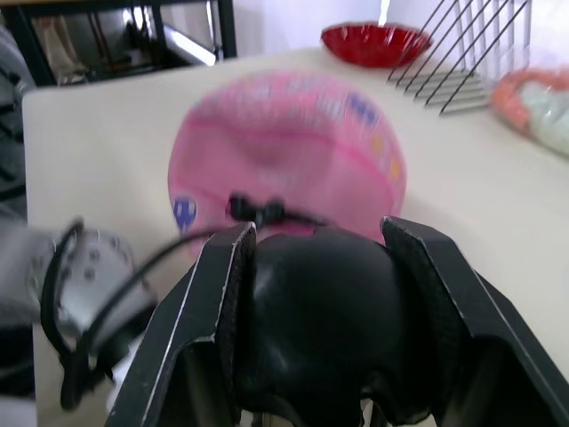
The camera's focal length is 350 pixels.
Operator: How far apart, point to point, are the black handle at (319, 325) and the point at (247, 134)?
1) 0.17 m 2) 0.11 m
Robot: 1
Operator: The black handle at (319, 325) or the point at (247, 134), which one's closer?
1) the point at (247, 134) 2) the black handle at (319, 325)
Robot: 2
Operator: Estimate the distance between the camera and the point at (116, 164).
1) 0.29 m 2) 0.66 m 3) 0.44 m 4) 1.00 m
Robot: 3
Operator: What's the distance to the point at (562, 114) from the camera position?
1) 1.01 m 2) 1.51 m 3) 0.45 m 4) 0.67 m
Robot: 3
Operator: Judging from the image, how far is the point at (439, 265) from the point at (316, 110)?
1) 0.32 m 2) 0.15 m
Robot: 2
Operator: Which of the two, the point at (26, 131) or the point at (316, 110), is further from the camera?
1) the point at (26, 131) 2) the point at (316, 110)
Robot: 1
